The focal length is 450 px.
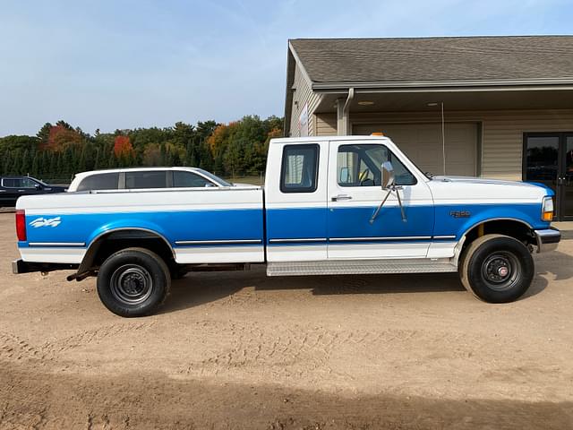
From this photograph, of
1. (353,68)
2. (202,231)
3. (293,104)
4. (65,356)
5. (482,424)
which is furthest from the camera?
(293,104)

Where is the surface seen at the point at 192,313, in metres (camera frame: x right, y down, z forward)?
(-1.14, 1.18, 5.39)

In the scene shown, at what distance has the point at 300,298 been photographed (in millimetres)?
5809

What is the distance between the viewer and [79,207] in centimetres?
506

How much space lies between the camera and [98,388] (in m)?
3.66

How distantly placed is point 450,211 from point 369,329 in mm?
1728

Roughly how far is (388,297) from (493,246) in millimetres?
1419

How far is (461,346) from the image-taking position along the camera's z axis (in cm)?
425

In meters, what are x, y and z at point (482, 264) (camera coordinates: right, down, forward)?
(2.32, 0.59, 5.29)

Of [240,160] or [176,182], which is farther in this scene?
[240,160]

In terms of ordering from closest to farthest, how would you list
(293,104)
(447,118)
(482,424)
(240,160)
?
(482,424)
(447,118)
(293,104)
(240,160)

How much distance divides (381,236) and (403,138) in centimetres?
710

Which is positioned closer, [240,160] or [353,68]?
[353,68]

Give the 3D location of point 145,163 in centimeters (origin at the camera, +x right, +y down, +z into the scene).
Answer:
(-2013, -735, 6372)

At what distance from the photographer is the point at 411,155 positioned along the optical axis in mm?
11781

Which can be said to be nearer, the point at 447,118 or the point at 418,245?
the point at 418,245

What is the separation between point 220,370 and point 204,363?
220 mm

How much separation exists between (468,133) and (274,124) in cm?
6246

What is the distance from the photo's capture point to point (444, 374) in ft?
12.2

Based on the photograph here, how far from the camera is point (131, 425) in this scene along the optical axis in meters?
3.11

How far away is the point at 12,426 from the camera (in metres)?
3.12

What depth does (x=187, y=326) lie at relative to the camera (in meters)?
4.95

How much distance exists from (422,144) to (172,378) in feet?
31.8
